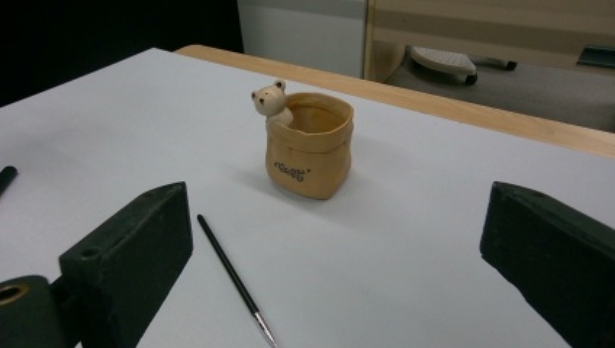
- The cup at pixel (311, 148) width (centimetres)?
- 7.5 centimetres
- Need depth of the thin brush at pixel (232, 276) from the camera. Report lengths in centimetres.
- 24.1 centimetres
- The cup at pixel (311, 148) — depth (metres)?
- 0.260 metres
